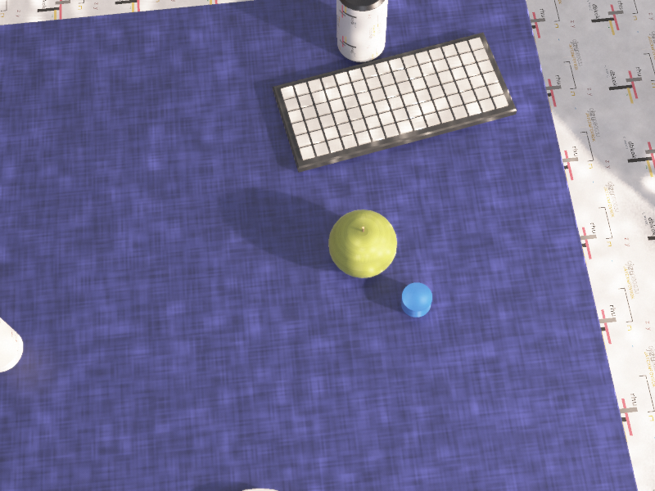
Compute the depth of the keyboard located at (392,101) in camera coordinates. Answer in metres.
Roughly 1.2 m.
Compute the depth of the cylinder located at (416,299) in camera coordinates. Answer in metres.
Roughly 1.1 m.
Compute the depth of the spot at (370,31) in camera coordinates. Answer in metres.
Roughly 1.2 m.
Compute the depth of the spot at (290,92) in camera coordinates. Answer in metres.
Roughly 1.2 m.
